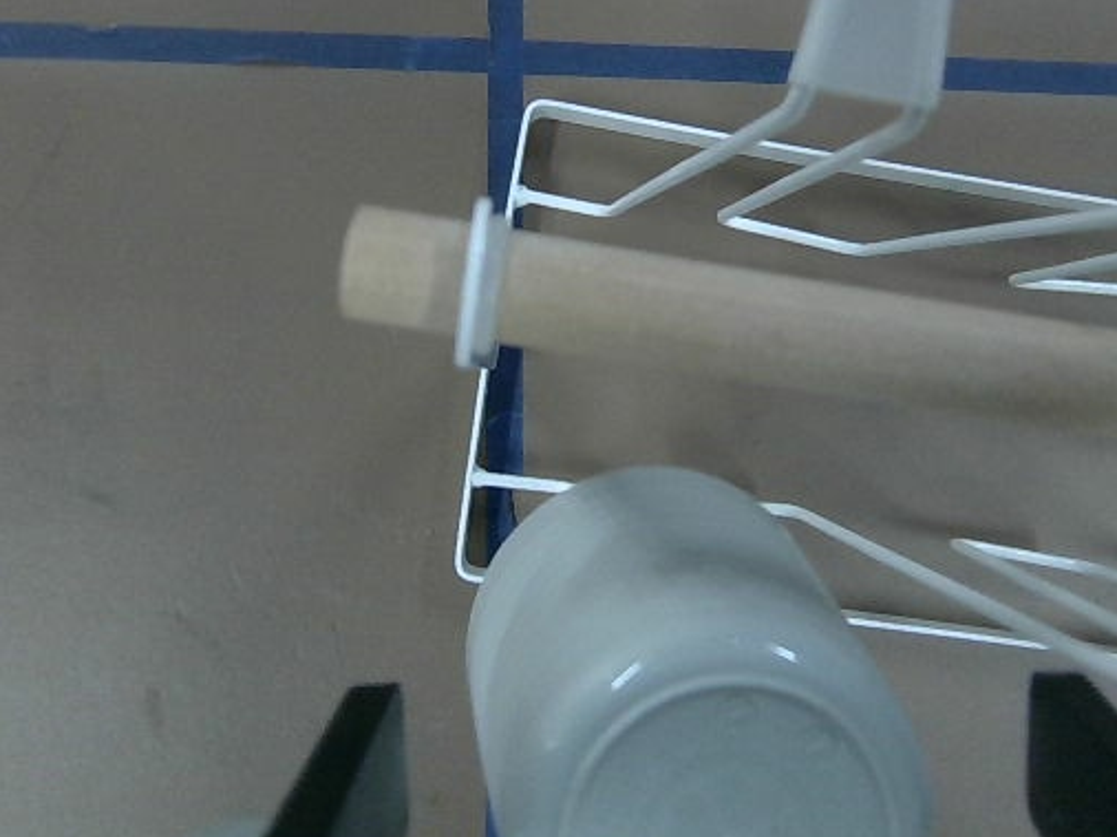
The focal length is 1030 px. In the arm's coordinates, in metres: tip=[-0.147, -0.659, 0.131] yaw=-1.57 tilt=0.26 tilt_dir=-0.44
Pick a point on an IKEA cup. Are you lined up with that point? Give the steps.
IKEA cup: at (683, 698)
Where the gripper would land: (709, 701)
Offset right in the picture ≈ -0.008 m
Offset up in the picture ≈ 0.007 m
Picture right, in the arm's axes = (cos(yaw), sin(yaw)) = (cos(-1.57), sin(-1.57)) = (0.001, -1.000)
Picture up, in the arm's axes = (-sin(yaw), cos(yaw)) = (1.000, 0.001)
Move = offset right × picture right + offset up × picture up = -0.008 × (0.001, -1.000) + 0.007 × (1.000, 0.001) = (0.007, 0.008) m
Target = tip + move = (-0.147, -0.659) + (0.007, 0.008) = (-0.140, -0.651) m
Length of the move = √(0.007² + 0.008²) = 0.011 m
Lined up (within 0.02 m)? 0.011 < 0.02, so yes
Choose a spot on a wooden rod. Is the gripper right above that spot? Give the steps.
Wooden rod: at (853, 332)
Where the gripper would land: (709, 701)
Offset right in the picture ≈ 0.010 m
Offset up in the picture ≈ 0.052 m
Picture right, in the arm's axes = (cos(yaw), sin(yaw)) = (cos(-1.57), sin(-1.57)) = (0.001, -1.000)
Picture up, in the arm's axes = (-sin(yaw), cos(yaw)) = (1.000, 0.001)
Move = offset right × picture right + offset up × picture up = 0.010 × (0.001, -1.000) + 0.052 × (1.000, 0.001) = (0.052, -0.010) m
Target = tip + move = (-0.147, -0.659) + (0.052, -0.010) = (-0.095, -0.669) m
Length of the move = √(0.052² + (-0.010)²) = 0.053 m
Lined up (within 0.02 m)? 0.053 ≥ 0.02, so no
